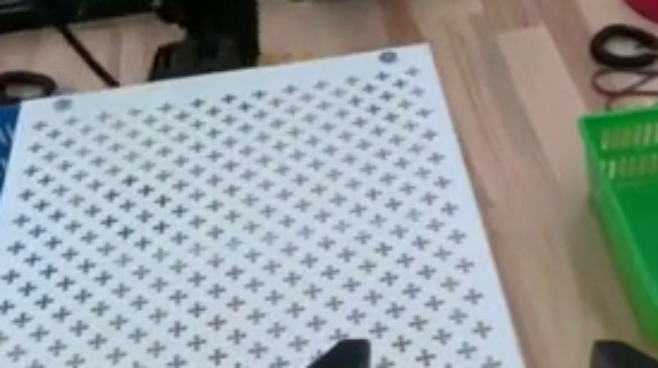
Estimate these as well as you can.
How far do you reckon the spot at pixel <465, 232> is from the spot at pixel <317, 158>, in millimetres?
83 millimetres
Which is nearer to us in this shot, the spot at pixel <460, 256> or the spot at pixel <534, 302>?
the spot at pixel <460, 256>
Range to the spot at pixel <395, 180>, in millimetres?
359 millimetres
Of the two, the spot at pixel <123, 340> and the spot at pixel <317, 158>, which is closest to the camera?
the spot at pixel <123, 340>
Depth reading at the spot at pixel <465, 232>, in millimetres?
332 millimetres
